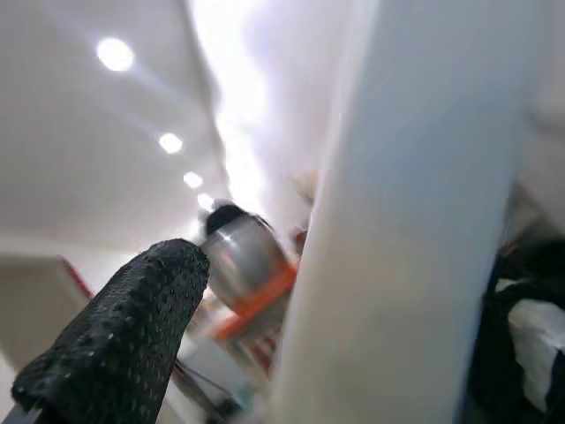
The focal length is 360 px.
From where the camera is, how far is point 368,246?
66 mm

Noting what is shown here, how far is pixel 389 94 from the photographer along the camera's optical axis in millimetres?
65

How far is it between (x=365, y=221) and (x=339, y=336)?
0.02 m

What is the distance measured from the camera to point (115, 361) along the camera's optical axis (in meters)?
0.06

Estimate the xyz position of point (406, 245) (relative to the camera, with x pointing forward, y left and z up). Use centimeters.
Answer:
(6.5, -2.2, -0.6)

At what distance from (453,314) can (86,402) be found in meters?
0.06

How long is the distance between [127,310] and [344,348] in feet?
0.13

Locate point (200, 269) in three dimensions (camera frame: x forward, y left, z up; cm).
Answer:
(9.6, 2.2, -1.5)

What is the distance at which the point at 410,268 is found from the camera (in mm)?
66

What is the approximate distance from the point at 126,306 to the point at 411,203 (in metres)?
0.05

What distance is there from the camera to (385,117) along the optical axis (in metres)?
0.07

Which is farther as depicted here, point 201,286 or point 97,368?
point 201,286

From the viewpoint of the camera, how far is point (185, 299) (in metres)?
0.08

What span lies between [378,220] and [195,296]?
0.05 m

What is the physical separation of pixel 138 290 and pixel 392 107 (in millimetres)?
58

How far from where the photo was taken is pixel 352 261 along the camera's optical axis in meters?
0.07

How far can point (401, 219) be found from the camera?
6.5cm

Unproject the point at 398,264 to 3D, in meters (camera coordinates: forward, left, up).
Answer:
(0.066, -0.021, -0.009)

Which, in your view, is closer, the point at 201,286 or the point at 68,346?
the point at 68,346

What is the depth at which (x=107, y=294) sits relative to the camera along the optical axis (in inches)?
2.61
